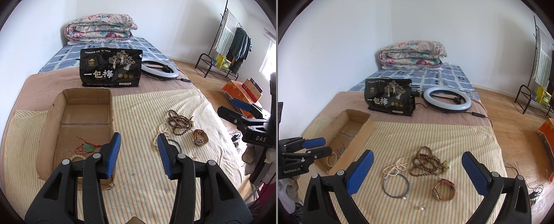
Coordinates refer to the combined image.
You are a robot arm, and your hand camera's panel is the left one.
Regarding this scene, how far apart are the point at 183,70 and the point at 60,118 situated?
1.730 m

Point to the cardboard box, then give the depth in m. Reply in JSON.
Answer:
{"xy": [51, 120], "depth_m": 0.214}

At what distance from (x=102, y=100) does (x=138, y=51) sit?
22.0 cm

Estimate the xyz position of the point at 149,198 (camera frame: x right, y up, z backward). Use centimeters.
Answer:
(2.5, -20.7, -17.8)

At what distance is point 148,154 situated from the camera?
0.835ft

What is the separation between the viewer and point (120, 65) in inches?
14.67

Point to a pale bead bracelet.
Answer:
(78, 156)

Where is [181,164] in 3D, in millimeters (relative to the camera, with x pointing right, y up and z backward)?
(29, -39, -62)

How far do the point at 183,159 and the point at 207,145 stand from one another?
32.8 cm

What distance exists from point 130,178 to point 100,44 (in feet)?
3.411

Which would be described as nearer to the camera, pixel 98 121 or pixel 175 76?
pixel 98 121

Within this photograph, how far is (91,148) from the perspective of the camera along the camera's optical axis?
0.755 ft

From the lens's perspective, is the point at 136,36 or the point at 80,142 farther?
the point at 136,36

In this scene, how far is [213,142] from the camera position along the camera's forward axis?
1.020 ft

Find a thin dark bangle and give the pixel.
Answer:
(176, 144)

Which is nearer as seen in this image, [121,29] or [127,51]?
[127,51]

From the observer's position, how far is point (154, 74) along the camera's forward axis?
488 millimetres

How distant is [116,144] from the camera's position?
0.090 metres

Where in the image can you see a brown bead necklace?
(179,123)

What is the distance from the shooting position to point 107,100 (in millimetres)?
323

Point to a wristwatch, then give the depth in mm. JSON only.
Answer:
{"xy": [200, 139], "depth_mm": 314}

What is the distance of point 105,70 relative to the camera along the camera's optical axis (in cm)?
36.8

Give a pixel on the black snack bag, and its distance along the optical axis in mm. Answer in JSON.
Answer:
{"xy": [110, 69], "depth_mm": 372}
